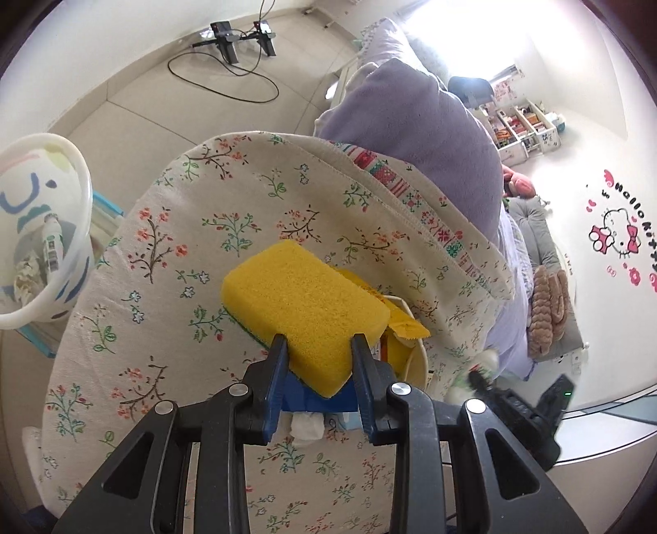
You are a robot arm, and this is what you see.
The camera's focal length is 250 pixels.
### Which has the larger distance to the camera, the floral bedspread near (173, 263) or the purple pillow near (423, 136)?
the purple pillow

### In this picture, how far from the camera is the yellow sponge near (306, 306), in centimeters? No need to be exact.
approximately 12 centimeters

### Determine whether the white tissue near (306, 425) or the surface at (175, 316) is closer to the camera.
the surface at (175, 316)

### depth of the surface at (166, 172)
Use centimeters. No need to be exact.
approximately 18 centimeters

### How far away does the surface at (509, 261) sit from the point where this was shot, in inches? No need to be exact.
approximately 20 inches

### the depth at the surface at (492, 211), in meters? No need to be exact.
approximately 0.26 meters

